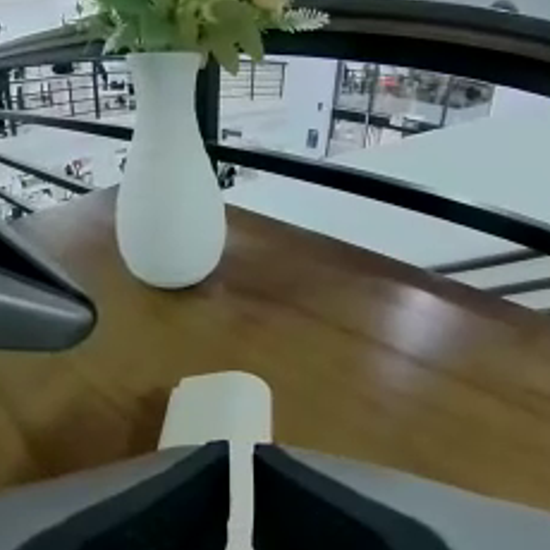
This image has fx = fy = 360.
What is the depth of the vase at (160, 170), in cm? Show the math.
True size ≈ 7.7 cm
Endpoints: (123, 170), (214, 170)
Size in pixels = 214 - 123 = 91 px
Depth = focal length · true size / size in pixels = 360 · 7.7 / 91 = 30.5 cm
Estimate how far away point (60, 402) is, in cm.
21.9
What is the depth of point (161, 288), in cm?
33.1
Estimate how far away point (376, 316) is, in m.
0.309
